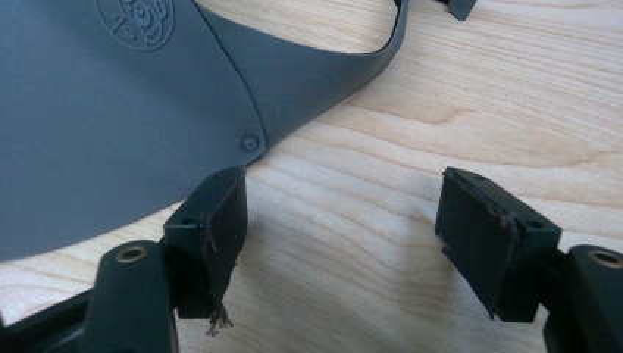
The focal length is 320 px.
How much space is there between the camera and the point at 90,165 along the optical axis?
0.117m

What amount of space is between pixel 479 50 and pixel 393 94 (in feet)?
0.172

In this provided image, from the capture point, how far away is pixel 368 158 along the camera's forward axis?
127 mm

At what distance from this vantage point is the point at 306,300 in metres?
0.105

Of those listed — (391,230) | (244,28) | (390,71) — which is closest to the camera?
(244,28)

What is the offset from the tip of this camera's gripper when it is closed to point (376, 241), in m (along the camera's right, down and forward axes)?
(0.014, 0.017, 0.000)

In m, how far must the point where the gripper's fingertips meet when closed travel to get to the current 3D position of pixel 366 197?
0.014

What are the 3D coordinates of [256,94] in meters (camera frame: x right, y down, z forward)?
(-0.018, -0.027, 0.108)

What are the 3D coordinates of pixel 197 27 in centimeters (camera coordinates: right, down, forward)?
(-3.3, -4.3, 9.1)

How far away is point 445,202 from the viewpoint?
9.0 cm

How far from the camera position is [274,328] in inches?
4.03

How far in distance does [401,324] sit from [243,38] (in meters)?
0.101

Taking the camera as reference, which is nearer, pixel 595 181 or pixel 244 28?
pixel 244 28

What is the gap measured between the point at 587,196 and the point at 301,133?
11.0 centimetres

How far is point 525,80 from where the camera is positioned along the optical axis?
0.144 m

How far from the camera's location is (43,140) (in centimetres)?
10.9

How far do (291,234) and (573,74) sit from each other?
0.482ft

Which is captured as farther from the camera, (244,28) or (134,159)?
(134,159)

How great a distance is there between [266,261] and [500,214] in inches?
2.90

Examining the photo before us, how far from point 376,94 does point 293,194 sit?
0.059 metres

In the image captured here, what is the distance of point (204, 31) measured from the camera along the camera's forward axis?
9.2 centimetres

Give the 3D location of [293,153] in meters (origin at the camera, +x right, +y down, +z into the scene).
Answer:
(-0.007, -0.009, 0.129)

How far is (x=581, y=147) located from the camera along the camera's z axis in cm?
12.7

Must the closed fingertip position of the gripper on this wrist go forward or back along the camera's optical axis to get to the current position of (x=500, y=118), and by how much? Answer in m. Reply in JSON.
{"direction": "forward", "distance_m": 0.022}

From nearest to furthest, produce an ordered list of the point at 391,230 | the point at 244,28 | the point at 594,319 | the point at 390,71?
the point at 594,319
the point at 244,28
the point at 391,230
the point at 390,71

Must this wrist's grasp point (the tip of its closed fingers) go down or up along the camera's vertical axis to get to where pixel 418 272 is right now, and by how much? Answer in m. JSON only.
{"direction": "down", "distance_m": 0.026}
